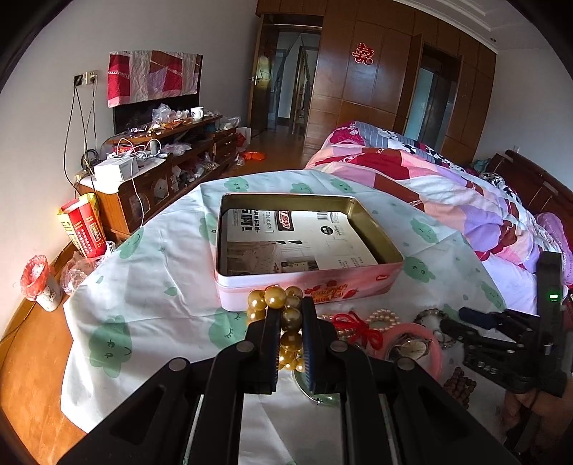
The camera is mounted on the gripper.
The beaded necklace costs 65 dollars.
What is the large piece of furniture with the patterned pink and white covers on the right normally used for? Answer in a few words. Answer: Sleeping or resting on
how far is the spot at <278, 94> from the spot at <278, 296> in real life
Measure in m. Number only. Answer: 4.828
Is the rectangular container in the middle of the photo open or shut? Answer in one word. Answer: Open
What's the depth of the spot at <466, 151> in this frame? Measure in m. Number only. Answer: 2.142
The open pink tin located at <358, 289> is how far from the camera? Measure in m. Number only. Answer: 0.219
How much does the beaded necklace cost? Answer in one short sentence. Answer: The beaded necklace costs 65 dollars.
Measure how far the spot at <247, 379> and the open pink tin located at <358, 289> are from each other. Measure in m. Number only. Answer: 0.179
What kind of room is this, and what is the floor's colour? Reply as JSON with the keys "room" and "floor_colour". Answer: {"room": "bedroom", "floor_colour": "brown"}
